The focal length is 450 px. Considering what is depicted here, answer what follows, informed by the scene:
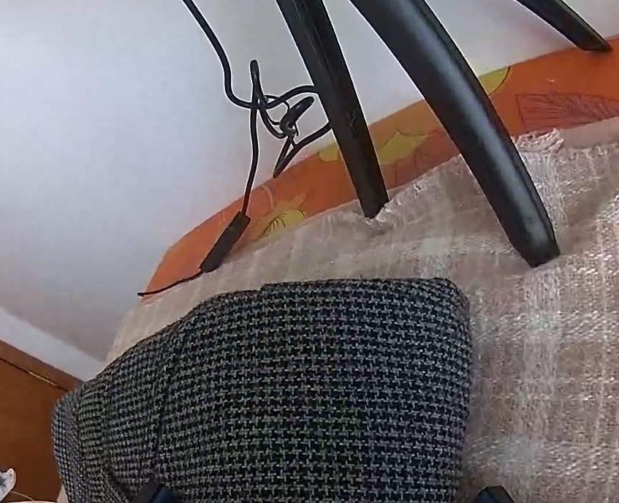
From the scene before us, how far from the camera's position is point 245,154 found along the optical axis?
1.231ft

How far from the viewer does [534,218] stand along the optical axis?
13.4 centimetres

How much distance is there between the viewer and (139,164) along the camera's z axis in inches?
16.83

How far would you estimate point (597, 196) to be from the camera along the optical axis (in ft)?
0.431

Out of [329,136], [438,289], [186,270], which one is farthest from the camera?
[186,270]

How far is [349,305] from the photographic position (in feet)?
0.369

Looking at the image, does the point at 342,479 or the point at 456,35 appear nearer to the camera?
the point at 342,479

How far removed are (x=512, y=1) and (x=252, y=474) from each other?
241 mm

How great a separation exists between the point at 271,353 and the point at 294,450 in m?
0.025

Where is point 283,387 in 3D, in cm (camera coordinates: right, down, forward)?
(-0.6, 3.2, 10.4)

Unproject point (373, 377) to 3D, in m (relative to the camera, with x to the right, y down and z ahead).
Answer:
(0.015, 0.029, 0.103)

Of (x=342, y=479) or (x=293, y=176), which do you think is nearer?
(x=342, y=479)

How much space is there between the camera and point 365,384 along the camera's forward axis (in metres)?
0.102

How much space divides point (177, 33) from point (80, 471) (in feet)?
0.901

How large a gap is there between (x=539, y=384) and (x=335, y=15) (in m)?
0.226

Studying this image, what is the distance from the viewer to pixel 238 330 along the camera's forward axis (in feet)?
0.381

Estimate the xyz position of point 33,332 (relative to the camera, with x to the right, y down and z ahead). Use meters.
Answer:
(-1.020, 0.238, 1.421)

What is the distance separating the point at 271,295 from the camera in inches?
4.66

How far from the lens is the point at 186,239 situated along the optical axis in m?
0.510

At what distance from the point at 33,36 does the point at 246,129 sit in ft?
0.688

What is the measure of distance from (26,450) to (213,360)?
1.490 meters

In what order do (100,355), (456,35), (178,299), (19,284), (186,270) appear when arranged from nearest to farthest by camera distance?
(456,35), (178,299), (186,270), (19,284), (100,355)

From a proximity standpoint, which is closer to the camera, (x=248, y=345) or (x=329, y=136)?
(x=248, y=345)
